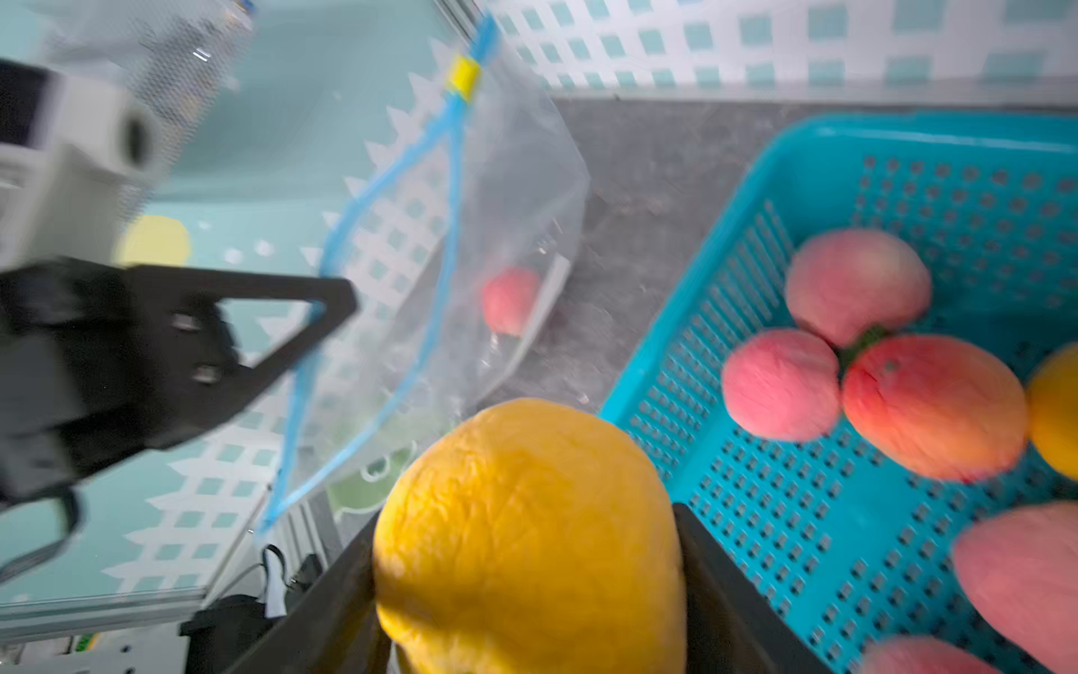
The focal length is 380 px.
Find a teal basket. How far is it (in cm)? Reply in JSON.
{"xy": [836, 529], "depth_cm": 23.9}
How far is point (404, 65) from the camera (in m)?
0.58
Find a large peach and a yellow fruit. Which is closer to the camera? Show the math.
Large peach: at (933, 401), depth ~ 18.7 cm
Yellow fruit: at (529, 577), depth ~ 6.3 cm
Depths: 6.3 < 18.7
Answer: yellow fruit
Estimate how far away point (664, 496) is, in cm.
8.0
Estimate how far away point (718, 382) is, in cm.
28.6
